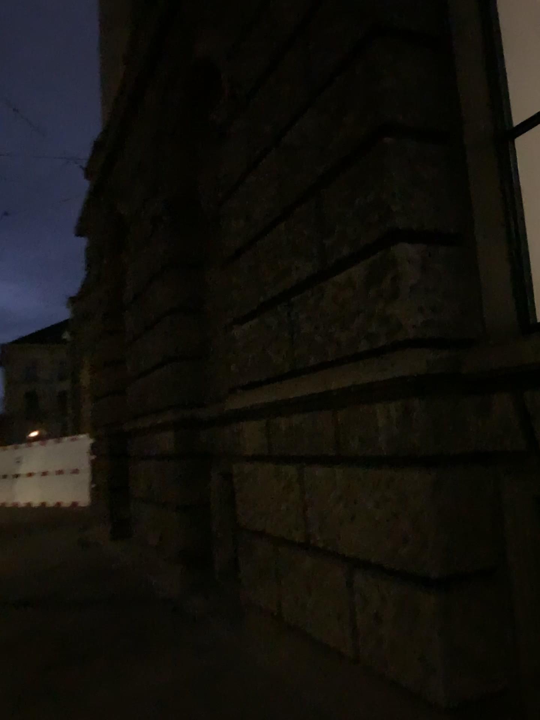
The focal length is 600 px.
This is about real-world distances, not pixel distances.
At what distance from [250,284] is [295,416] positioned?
1114 millimetres

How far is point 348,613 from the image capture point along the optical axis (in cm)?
309

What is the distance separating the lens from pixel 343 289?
3.16 m

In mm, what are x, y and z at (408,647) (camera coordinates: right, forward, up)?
(606, 2625, -1285)

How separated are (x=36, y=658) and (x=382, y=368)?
11.0 ft

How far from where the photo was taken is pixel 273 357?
3.90m

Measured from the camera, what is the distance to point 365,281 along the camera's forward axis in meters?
3.00

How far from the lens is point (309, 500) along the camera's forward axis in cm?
347

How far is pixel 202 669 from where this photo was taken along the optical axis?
12.9 ft

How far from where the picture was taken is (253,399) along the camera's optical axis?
4.11 m

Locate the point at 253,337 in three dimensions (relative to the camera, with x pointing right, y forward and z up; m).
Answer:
(-0.11, 4.18, 0.10)

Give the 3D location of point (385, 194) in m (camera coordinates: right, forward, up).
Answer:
(0.56, 2.88, 0.76)

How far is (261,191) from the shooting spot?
4.06 metres

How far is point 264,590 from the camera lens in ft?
13.4

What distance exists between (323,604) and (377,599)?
537mm

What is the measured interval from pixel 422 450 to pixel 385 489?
277 millimetres
